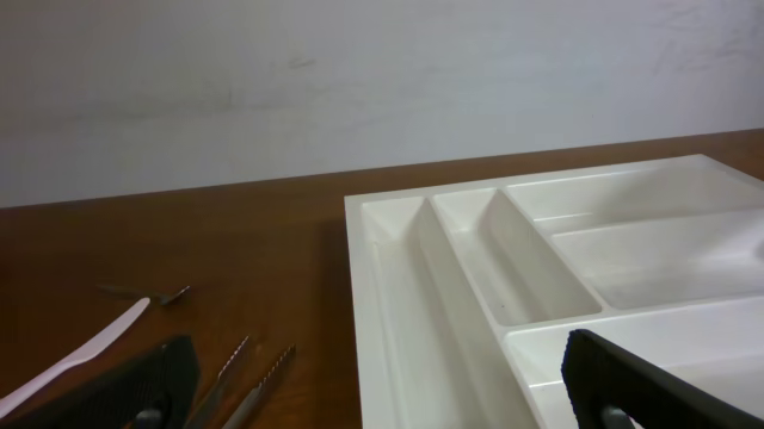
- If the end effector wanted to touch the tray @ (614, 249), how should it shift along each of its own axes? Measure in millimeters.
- right 219 mm; down 117 mm; forward 243 mm
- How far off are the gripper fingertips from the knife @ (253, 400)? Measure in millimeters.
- 226 mm
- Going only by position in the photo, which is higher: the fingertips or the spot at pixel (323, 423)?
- the fingertips
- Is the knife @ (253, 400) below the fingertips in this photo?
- yes
